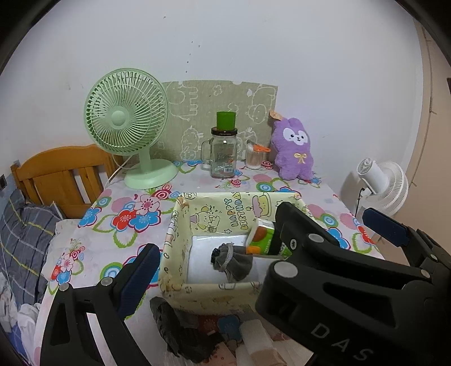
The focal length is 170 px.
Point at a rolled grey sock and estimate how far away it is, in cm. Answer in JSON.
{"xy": [232, 263], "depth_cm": 22.8}
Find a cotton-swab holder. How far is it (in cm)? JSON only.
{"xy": [254, 158], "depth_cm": 54.3}
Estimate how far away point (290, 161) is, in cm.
49.3
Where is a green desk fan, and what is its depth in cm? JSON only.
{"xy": [127, 127], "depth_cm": 30.7}
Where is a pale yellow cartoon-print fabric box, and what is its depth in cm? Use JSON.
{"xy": [180, 222], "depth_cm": 23.0}
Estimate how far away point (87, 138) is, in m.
0.485
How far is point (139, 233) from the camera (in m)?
0.309
